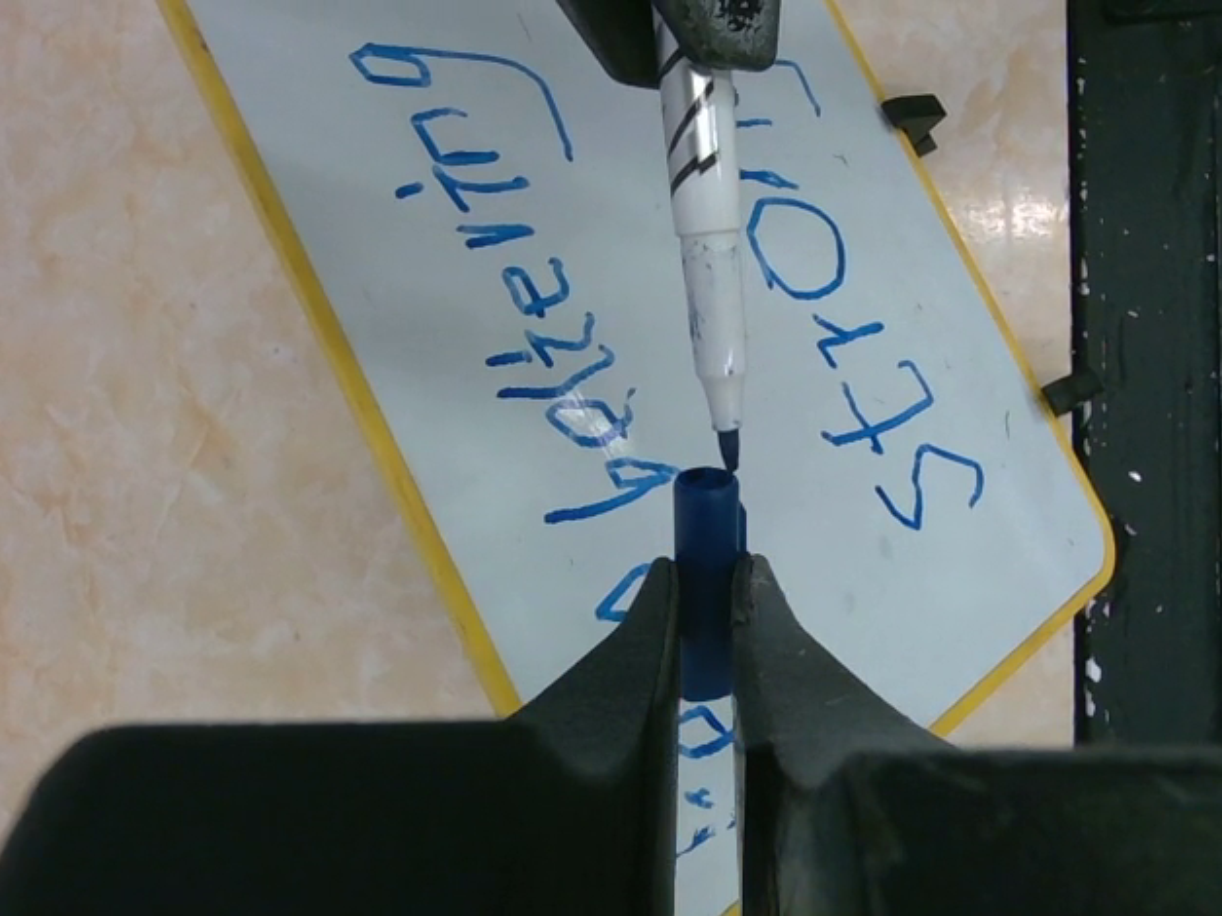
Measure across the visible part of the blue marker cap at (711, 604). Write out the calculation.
Actual size ~ 4.1 cm
Edge pixels: (708, 468), (714, 698)
Size in pixels = sqrt((714 - 708)**2 + (698 - 468)**2) = 230 px
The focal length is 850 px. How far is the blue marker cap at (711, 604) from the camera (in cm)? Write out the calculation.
Depth = focal length * actual size / size in pixels = 850 * 4.1 / 230 = 15.2 cm
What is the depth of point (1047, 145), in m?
0.409
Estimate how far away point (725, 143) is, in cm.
11.6
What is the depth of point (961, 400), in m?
0.346
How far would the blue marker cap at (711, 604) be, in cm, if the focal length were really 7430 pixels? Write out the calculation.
Depth = focal length * actual size / size in pixels = 7430 * 4.1 / 230 = 132.4 cm
